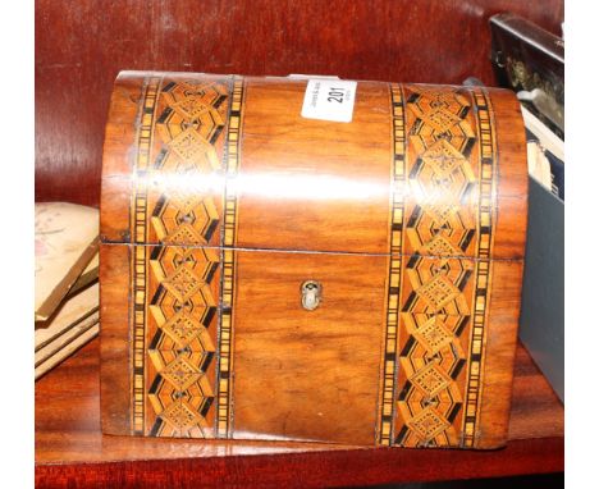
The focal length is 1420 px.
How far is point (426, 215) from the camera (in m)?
0.737
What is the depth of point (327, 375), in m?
0.765
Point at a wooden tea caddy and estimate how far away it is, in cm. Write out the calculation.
Position in the image: (311, 260)
Opposite edges: (104, 248), (519, 275)
Size in the image = sqrt((519 - 104)**2 + (275 - 248)**2) = 416 px
Actual size ~ 22.0 cm
Depth = focal length * actual size / size in the image = 1420 * 22.0 / 416 = 75.1 cm
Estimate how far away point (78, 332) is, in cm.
84.2
